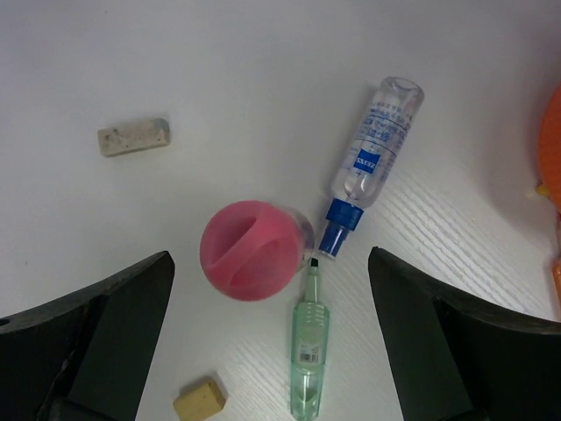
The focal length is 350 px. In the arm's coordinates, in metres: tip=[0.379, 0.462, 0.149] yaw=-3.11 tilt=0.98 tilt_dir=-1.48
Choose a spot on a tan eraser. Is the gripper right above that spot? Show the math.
Tan eraser: at (202, 403)
Going straight down, the gripper lands at: (270, 257)
Gap right in the picture ≈ -0.068 m
Gap up in the picture ≈ -0.109 m
Picture right, in the arm's axes = (cos(yaw), sin(yaw)) = (cos(-3.11), sin(-3.11)) = (-1.000, -0.032)
Picture up, in the arm's axes = (-sin(yaw), cos(yaw)) = (0.032, -1.000)
Move = gap right × picture right + gap up × picture up = -0.068 × (-1.000, -0.032) + (-0.109) × (0.032, -1.000) = (0.065, 0.111) m
New position = tip + move = (0.379, 0.462) + (0.065, 0.111) = (0.444, 0.573) m
Length of the move = √(0.065² + 0.111²) = 0.129 m
Lined up (within 0.02 m)? 0.129 ≥ 0.02, so no
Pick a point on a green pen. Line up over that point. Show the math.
Green pen: at (310, 319)
Going straight down, the gripper lands at: (270, 257)
Gap right in the picture ≈ 0.014 m
Gap up in the picture ≈ -0.046 m
Picture right, in the arm's axes = (cos(yaw), sin(yaw)) = (cos(-3.11), sin(-3.11)) = (-1.000, -0.032)
Picture up, in the arm's axes = (-sin(yaw), cos(yaw)) = (0.032, -1.000)
Move = gap right × picture right + gap up × picture up = 0.014 × (-1.000, -0.032) + (-0.046) × (0.032, -1.000) = (-0.015, 0.046) m
New position = tip + move = (0.379, 0.462) + (-0.015, 0.046) = (0.364, 0.508) m
Length of the move = √((-0.015)² + 0.046²) = 0.048 m
Lined up to begin with (within 0.02 m)? 0.048 ≥ 0.02, so no
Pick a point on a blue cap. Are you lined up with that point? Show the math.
Blue cap: at (344, 215)
Going straight down, the gripper lands at: (270, 257)
Gap right in the picture ≈ 0.038 m
Gap up in the picture ≈ 0.026 m
Picture right, in the arm's axes = (cos(yaw), sin(yaw)) = (cos(-3.11), sin(-3.11)) = (-1.000, -0.032)
Picture up, in the arm's axes = (-sin(yaw), cos(yaw)) = (0.032, -1.000)
Move = gap right × picture right + gap up × picture up = 0.038 × (-1.000, -0.032) + 0.026 × (0.032, -1.000) = (-0.037, -0.027) m
New position = tip + move = (0.379, 0.462) + (-0.037, -0.027) = (0.342, 0.435) m
Length of the move = √((-0.037)² + (-0.027)²) = 0.046 m
Lined up (within 0.02 m)? 0.046 ≥ 0.02, so no
